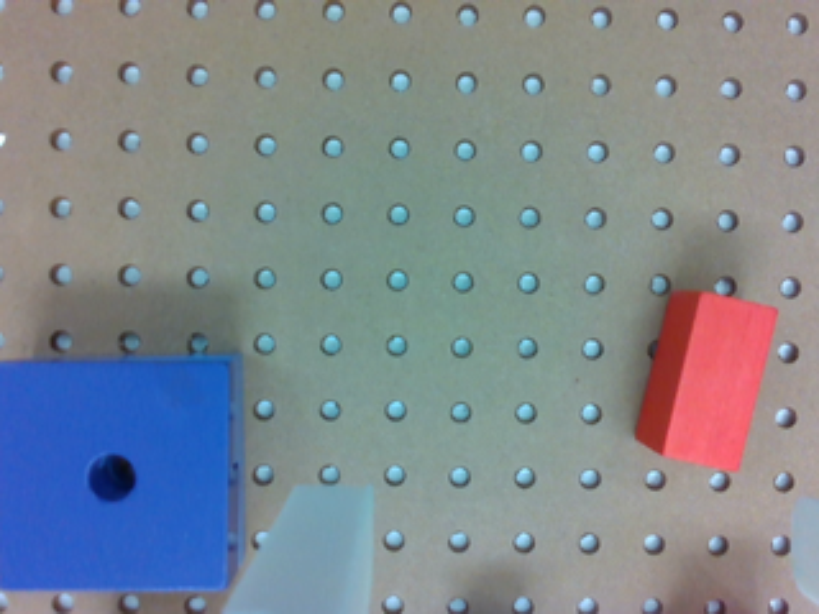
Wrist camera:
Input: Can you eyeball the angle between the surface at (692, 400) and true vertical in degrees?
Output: 88°
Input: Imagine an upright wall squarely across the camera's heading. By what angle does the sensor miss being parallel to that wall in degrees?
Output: 88°
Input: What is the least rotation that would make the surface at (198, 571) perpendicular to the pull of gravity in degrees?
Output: 0°
